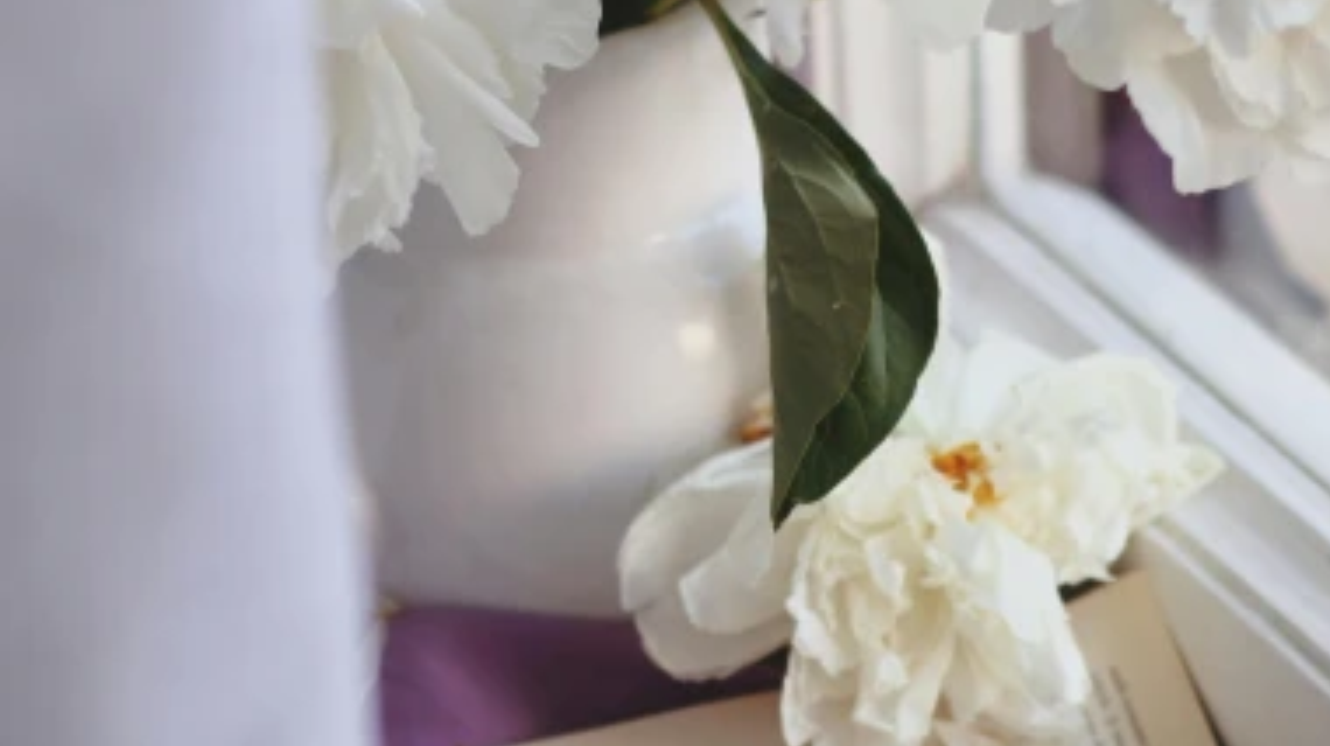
[request] From where this photo was taken, how far away is the white ceramic vase seen at 565,337?
[reply] About 45.7 inches
